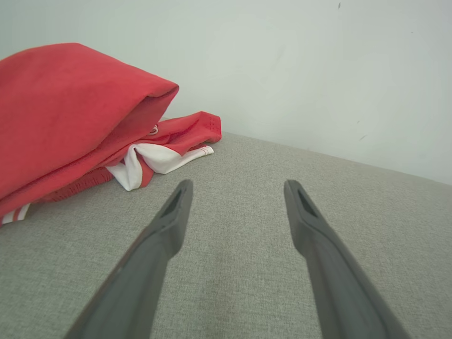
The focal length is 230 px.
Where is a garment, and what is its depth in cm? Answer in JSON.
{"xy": [42, 121], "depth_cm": 16.5}
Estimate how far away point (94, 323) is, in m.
0.050
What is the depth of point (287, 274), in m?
0.193
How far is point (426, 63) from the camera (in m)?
0.469
